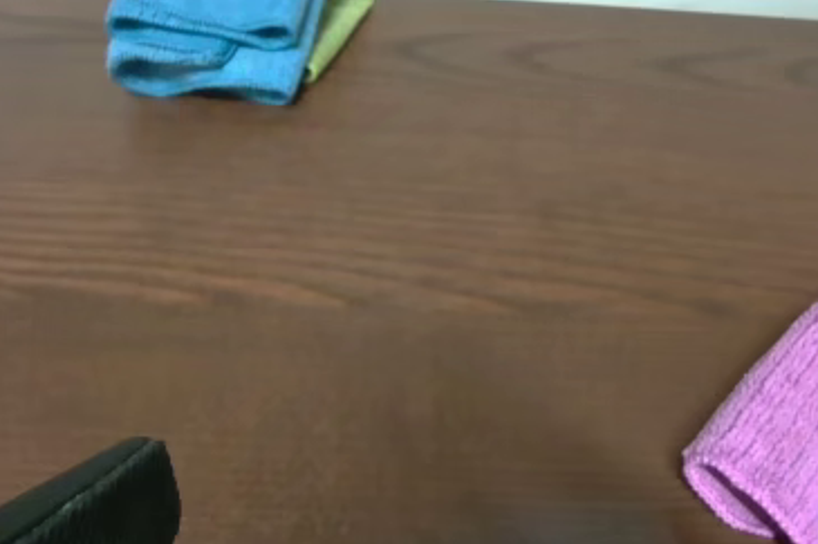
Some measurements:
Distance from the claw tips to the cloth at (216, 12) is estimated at 412 millimetres.
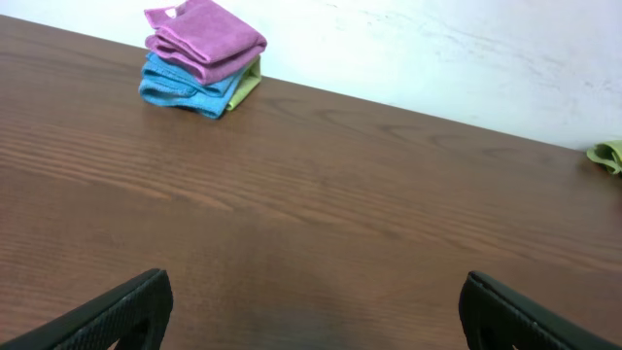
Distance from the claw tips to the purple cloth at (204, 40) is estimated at 401 millimetres.
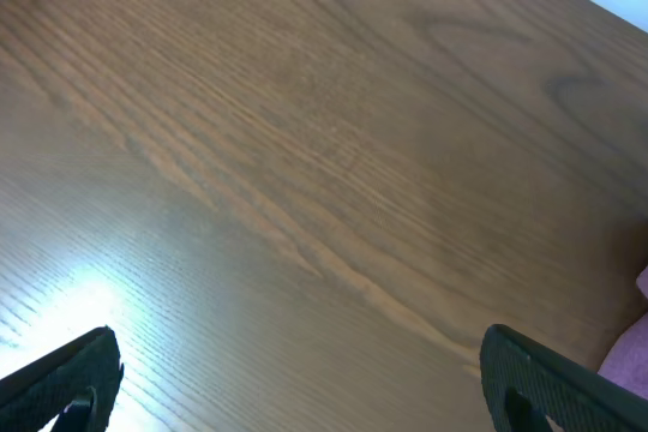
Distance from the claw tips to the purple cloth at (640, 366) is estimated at 366 millimetres.
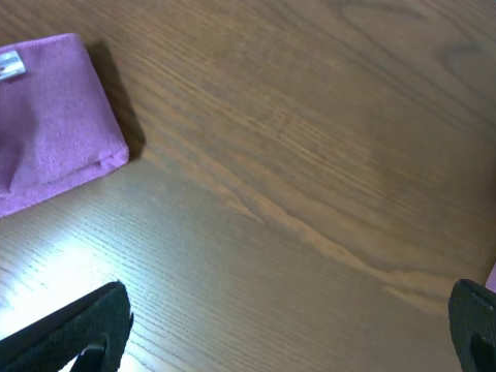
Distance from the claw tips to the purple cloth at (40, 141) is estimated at 297 millimetres.
